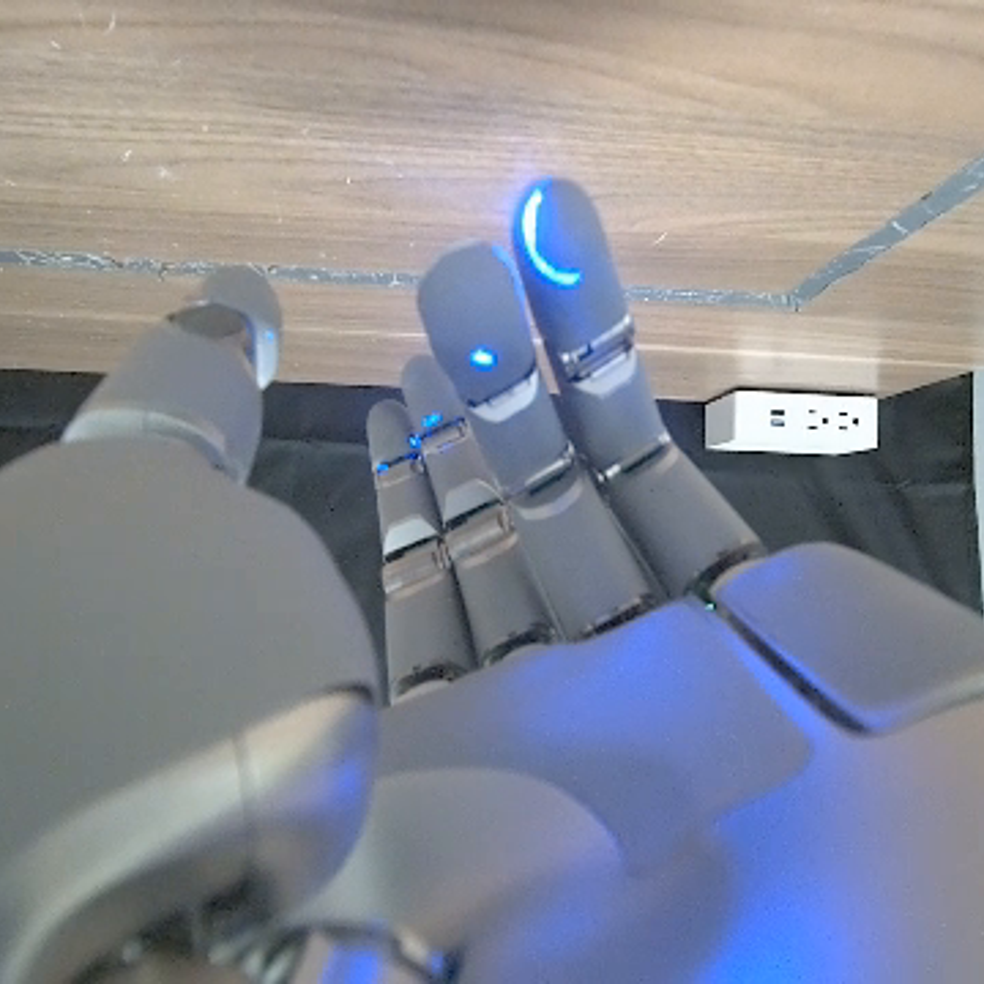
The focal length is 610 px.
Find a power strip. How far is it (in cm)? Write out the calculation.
Position in the image: (766, 422)
Edge pixels: (705, 419), (875, 426)
Size in the image = sqrt((875 - 705)**2 + (426 - 419)**2) = 170 px
Real size ~ 15.1 cm
Depth = focal length * real size / size in the image = 610 * 15.1 / 170 = 54.2 cm
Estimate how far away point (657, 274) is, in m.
0.323
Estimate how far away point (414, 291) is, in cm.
35.2
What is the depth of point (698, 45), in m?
0.171
